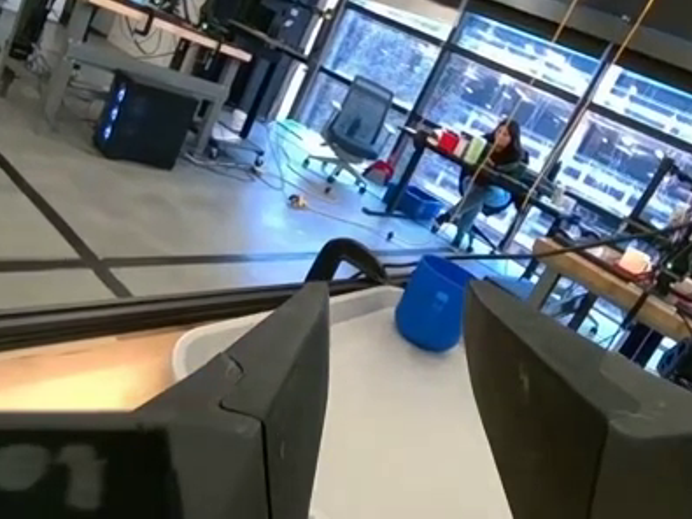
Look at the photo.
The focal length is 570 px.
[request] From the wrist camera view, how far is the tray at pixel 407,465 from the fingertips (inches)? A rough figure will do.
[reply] 15in
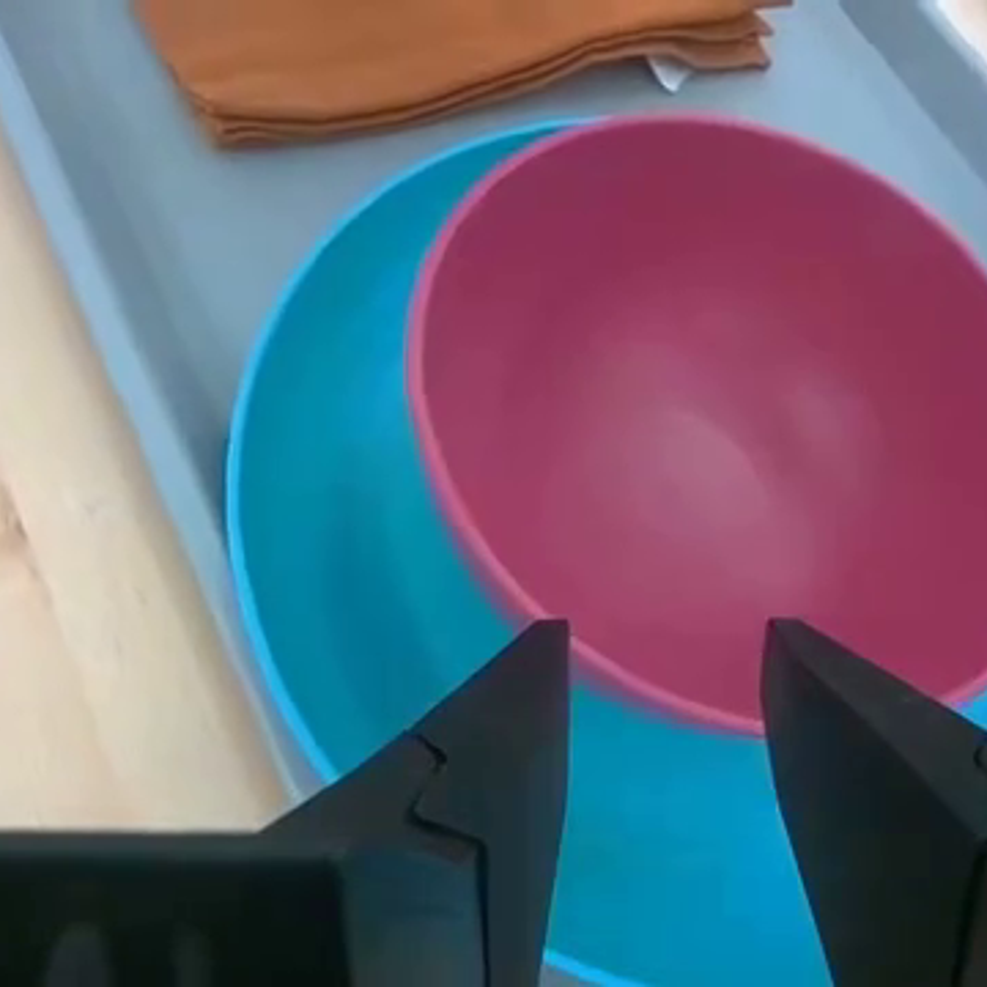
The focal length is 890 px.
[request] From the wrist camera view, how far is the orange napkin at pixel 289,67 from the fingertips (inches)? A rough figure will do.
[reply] 11in
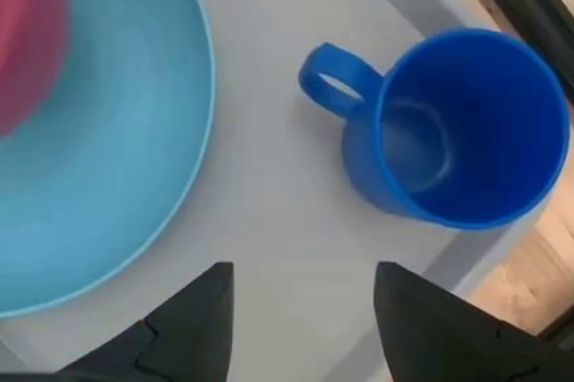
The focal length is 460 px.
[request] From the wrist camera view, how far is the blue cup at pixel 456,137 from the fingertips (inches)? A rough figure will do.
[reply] 8in
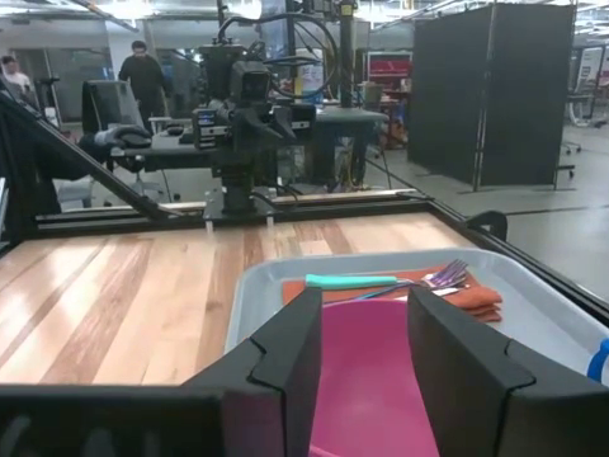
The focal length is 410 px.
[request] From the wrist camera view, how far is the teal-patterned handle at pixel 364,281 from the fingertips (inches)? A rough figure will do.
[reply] 16in
